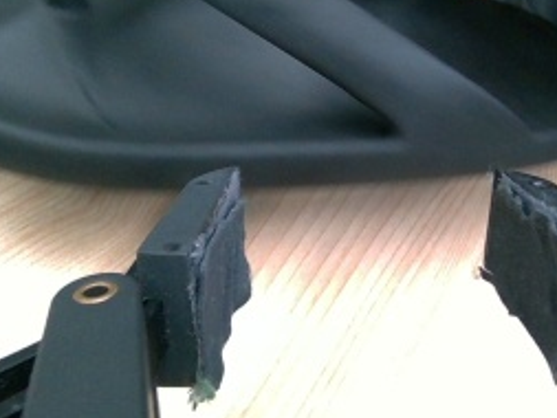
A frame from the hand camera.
Please report the distance between the lens and point (45, 249). -> 18.7 cm.
At what distance from the camera does point (291, 383) appear? -> 18.3 cm.
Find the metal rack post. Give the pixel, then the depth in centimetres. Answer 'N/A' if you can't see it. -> N/A
